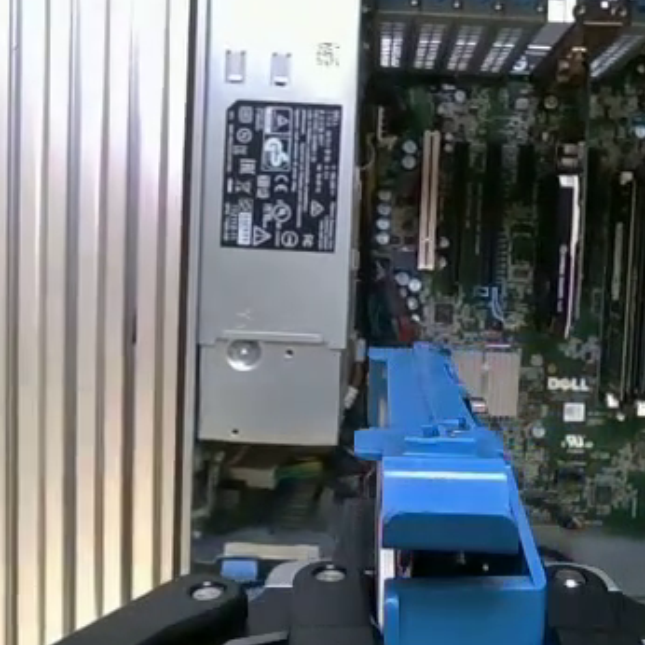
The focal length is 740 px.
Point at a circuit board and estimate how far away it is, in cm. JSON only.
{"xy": [632, 239], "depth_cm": 46.9}
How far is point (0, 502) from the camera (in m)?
0.51
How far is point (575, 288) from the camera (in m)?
0.40
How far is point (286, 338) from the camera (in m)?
0.33
